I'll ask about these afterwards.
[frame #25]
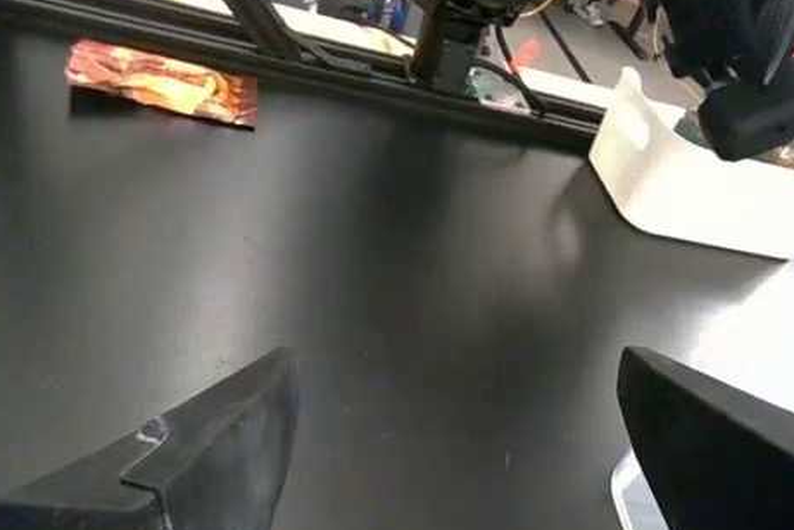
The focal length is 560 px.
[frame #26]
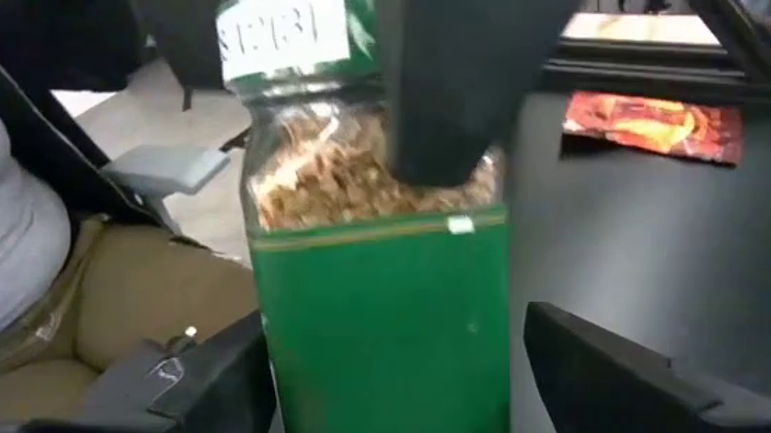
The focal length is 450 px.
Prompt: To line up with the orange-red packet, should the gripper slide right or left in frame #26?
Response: Right

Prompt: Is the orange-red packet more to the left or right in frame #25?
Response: Left

